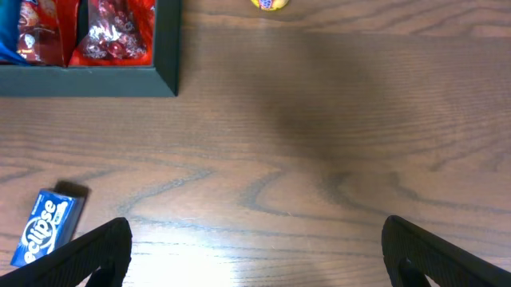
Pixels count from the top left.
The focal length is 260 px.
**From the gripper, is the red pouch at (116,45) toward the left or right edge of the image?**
Left

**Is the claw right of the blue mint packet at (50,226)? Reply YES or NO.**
YES

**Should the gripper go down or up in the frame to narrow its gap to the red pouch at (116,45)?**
Up

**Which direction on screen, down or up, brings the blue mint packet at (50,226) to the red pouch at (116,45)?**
Up

